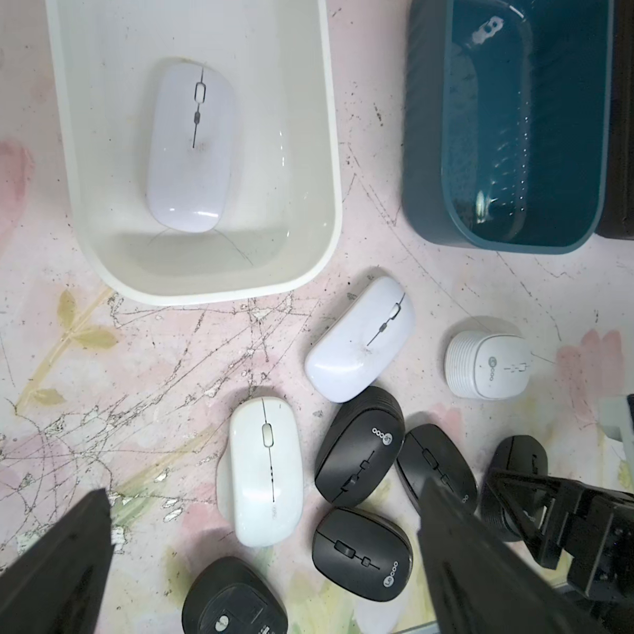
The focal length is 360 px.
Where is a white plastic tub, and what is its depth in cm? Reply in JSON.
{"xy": [117, 40], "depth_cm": 25.3}
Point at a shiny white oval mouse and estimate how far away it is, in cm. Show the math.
Location: (353, 353)
Edge pixels: (319, 391), (406, 294)
Span in the image = √((406 − 319)² + (391 − 294)²) = 130 px
Actual span ≈ 10.8 cm
Distance = focal length × actual span ÷ span in the image = 360 × 10.8 ÷ 130 = 29.9 cm
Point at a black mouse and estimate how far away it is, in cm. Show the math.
Location: (360, 544)
Edge pixels: (316, 530), (409, 575)
Span in the image = √((409 − 316)² + (575 − 530)²) = 103 px
Actual span ≈ 8.8 cm
Distance = focal length × actual span ÷ span in the image = 360 × 8.8 ÷ 103 = 30.8 cm
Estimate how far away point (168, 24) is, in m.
0.262
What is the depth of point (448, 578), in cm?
8.1
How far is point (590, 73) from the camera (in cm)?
30.4
